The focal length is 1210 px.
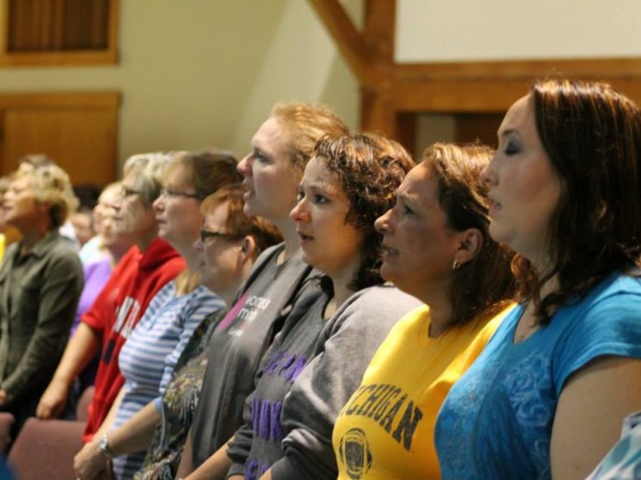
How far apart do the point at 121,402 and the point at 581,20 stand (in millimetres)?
4657

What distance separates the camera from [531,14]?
7.51 meters

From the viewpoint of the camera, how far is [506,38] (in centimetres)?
762

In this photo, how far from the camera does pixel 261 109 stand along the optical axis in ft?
30.0

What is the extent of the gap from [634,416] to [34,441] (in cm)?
333

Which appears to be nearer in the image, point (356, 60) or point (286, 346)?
point (286, 346)

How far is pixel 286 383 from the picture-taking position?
253cm

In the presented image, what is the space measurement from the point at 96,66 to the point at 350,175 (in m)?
7.92

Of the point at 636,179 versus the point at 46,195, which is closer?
the point at 636,179

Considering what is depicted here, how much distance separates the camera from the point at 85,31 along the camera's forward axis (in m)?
10.3

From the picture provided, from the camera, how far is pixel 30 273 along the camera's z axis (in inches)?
197

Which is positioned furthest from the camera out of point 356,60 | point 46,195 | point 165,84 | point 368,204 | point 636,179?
point 165,84

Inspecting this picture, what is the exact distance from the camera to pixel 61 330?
493 centimetres

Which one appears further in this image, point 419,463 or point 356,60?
point 356,60

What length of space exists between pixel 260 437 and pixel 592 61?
5343 millimetres

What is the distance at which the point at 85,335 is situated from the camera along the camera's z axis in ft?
15.0

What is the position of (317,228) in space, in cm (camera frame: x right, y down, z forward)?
(-1, -2, 253)

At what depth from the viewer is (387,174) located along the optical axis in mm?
2558

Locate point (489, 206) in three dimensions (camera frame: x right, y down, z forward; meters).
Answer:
(0.29, -0.06, 2.07)

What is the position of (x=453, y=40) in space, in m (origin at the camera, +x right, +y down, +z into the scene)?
(0.86, -1.29, 7.79)

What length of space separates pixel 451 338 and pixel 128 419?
1733 millimetres

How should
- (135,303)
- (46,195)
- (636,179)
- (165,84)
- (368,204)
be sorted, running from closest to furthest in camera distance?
(636,179), (368,204), (135,303), (46,195), (165,84)

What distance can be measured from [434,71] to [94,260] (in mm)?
3121
